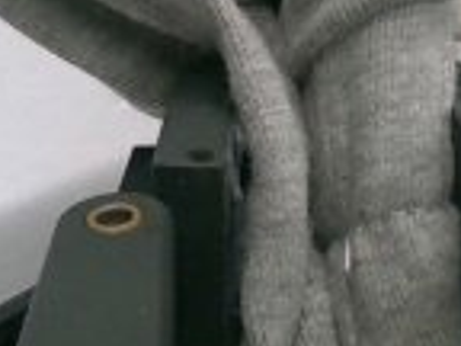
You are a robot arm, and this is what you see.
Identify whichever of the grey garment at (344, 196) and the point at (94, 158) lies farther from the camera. the point at (94, 158)
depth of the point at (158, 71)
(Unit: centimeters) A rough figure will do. 11 centimeters
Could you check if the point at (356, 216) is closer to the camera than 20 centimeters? yes
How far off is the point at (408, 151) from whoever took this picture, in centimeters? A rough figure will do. 9 centimeters
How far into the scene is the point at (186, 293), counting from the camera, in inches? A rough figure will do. 3 inches
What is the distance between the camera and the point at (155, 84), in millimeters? 109 millimeters
